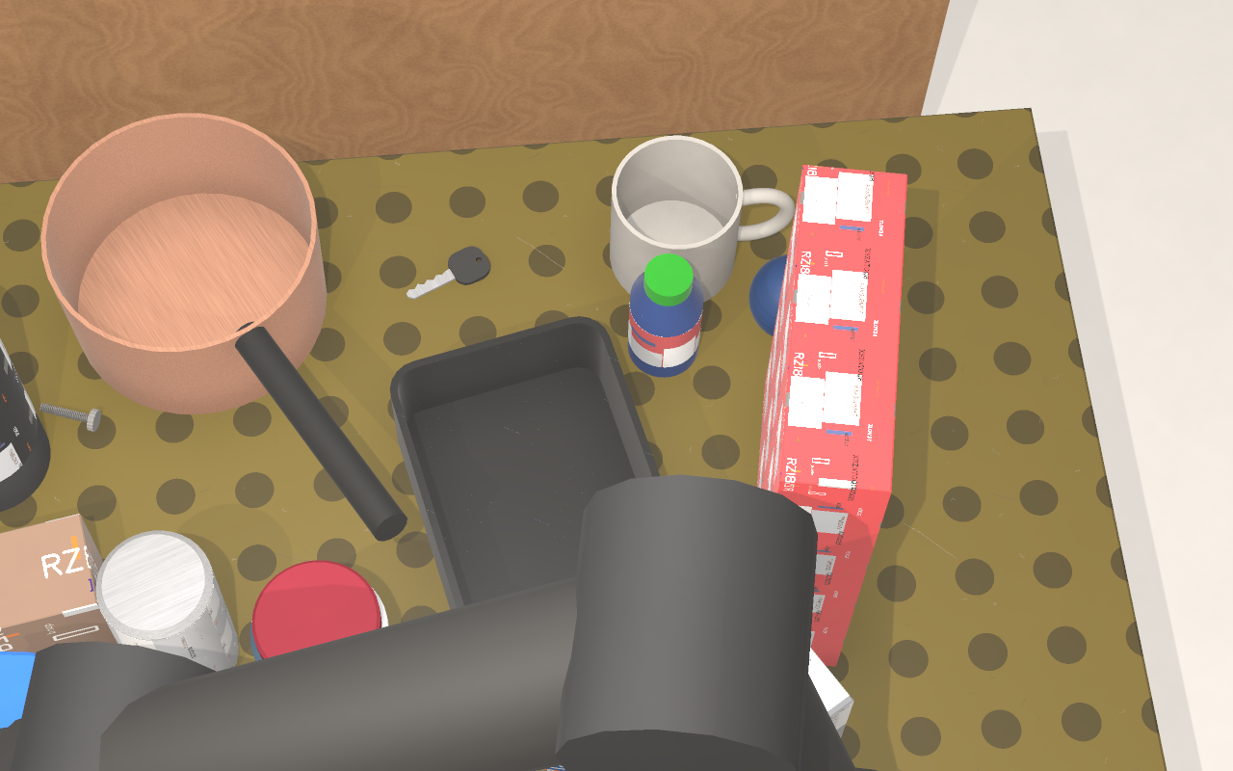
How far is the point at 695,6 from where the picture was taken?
1.862 metres

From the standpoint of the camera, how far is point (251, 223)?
1.551 metres

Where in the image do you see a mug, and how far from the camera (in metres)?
[684, 210], 1.561 metres

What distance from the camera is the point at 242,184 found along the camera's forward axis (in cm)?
154.3

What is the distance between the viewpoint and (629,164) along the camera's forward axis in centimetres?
149.4

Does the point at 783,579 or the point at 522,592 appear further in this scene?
the point at 522,592

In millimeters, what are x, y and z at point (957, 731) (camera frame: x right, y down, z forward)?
(207, 209, 1412)

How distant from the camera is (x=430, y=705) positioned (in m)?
0.941

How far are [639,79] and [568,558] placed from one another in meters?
0.618

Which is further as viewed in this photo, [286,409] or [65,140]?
[65,140]

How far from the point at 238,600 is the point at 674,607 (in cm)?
62.3

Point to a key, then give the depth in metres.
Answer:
(457, 271), 1.539 metres

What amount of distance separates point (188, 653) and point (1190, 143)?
1346 mm

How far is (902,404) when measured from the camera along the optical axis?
1.506 m

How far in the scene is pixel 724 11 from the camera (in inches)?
73.69

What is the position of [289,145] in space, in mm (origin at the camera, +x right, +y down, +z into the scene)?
(-279, -205, 1989)

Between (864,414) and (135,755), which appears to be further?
(864,414)

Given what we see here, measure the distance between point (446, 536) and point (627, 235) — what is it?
0.221 metres

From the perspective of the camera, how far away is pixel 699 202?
5.112 ft
